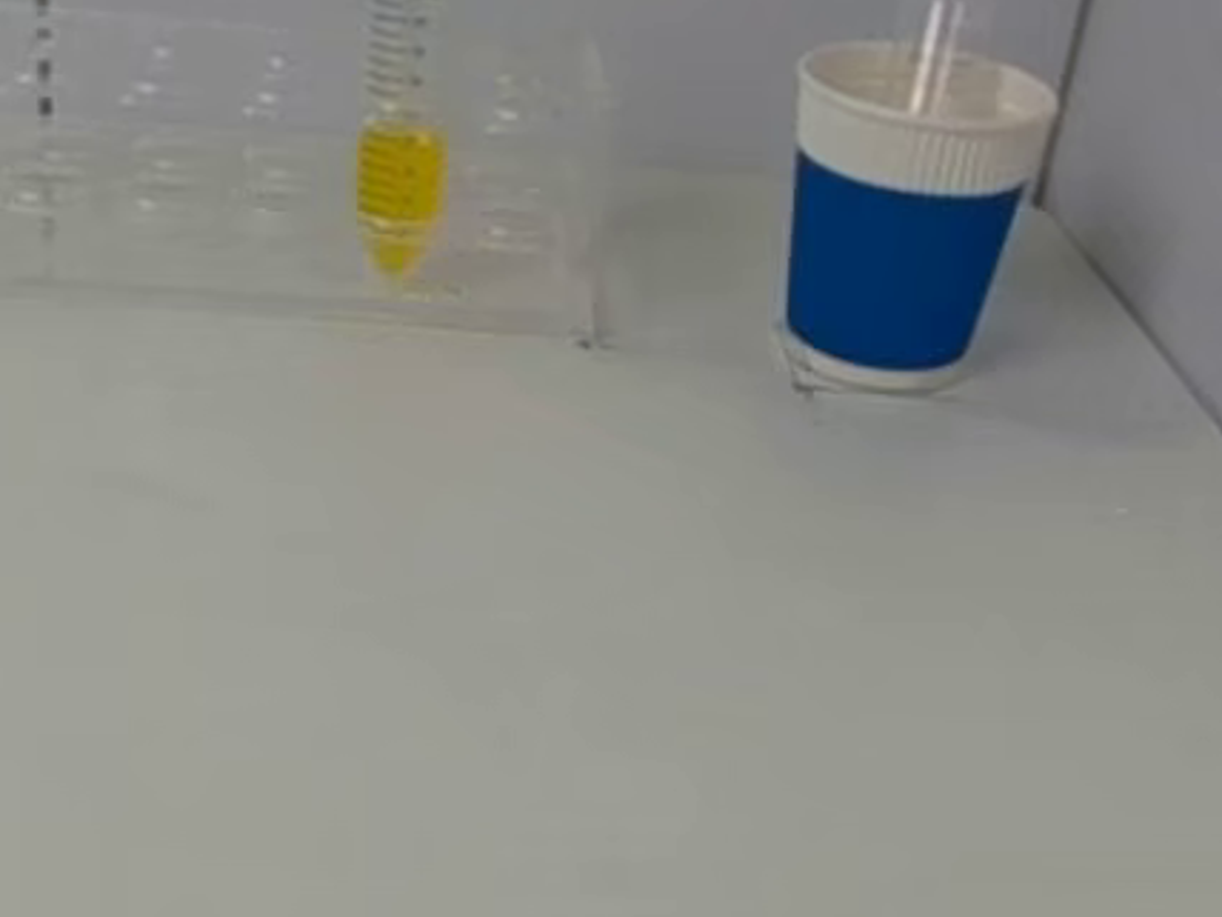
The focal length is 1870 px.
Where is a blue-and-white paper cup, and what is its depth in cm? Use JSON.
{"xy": [906, 175], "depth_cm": 52.8}
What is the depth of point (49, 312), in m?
0.57
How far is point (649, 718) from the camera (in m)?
0.41
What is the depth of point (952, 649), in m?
0.45
